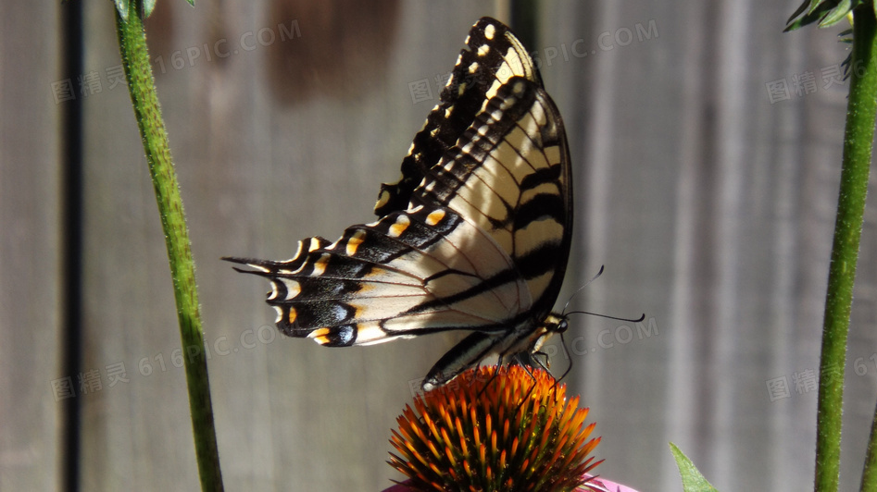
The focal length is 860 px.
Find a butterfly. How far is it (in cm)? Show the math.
Pixel: (451, 226)
Opposite edges: (361, 344), (547, 95)
Size in pixels = √((547 - 361)² + (344 - 95)²) = 311 px
Physical size ≈ 5.9 cm
Depth = focal length × physical size / size in pixels = 860 × 5.9 / 311 = 16.3 cm
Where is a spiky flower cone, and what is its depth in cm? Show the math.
Pixel: (494, 434)
Opposite edges: (391, 438), (596, 438)
Size in pixels = 596 - 391 = 205 px
Physical size ≈ 3.4 cm
Depth = focal length × physical size / size in pixels = 860 × 3.4 / 205 = 14.3 cm
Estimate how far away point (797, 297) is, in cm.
19.3
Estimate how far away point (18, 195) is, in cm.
18.5
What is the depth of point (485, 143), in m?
0.160
